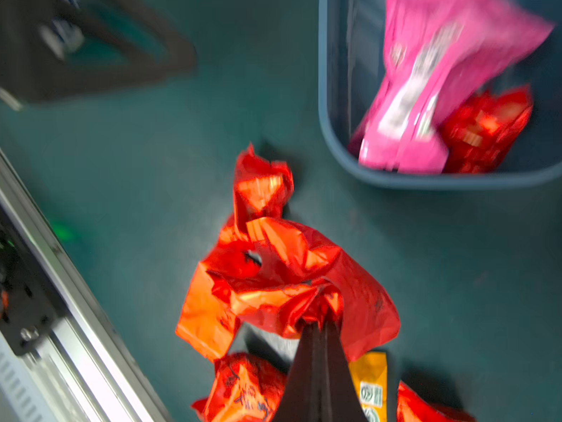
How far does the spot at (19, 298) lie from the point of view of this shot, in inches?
10.6 in, roughly.

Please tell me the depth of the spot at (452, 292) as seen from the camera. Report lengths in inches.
Roughly 7.5 in.

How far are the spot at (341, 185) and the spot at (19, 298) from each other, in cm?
I'd say 33.9 cm.

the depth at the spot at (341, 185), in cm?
21.6 cm.

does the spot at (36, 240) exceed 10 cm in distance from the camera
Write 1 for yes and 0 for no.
1

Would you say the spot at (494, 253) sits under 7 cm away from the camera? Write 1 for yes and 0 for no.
0

